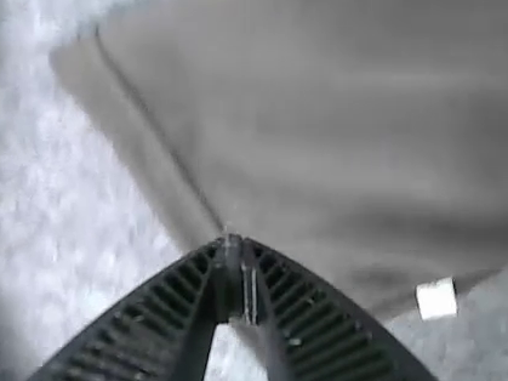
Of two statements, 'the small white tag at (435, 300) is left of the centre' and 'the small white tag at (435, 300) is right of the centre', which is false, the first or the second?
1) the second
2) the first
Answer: 2)
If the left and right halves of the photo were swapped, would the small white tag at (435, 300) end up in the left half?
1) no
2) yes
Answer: 2)
